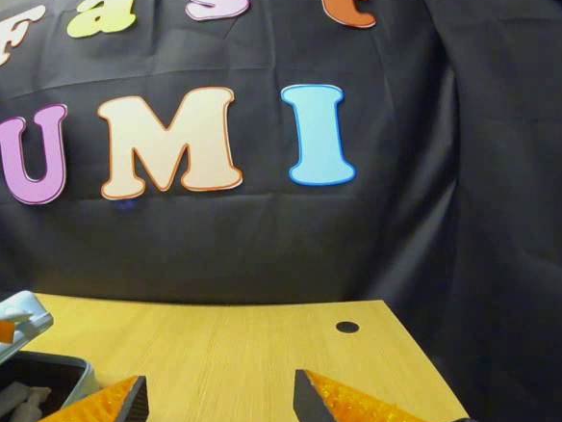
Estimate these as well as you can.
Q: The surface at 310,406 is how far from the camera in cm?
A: The distance between the lens and the surface at 310,406 is 11.7 centimeters.
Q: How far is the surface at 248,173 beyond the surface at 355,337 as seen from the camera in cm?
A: The surface at 248,173 is more remote from the camera than the surface at 355,337 by 14.7 centimeters.
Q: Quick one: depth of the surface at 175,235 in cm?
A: The camera sees the surface at 175,235 at a depth of 76.4 centimeters.
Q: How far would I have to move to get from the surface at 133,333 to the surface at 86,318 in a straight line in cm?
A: The distance of the surface at 133,333 from the surface at 86,318 is about 16.7 centimeters.
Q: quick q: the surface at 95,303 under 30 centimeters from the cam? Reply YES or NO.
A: NO
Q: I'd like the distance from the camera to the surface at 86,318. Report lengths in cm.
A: Relative to the camera, the surface at 86,318 sits at a depth of 63.3 centimeters.
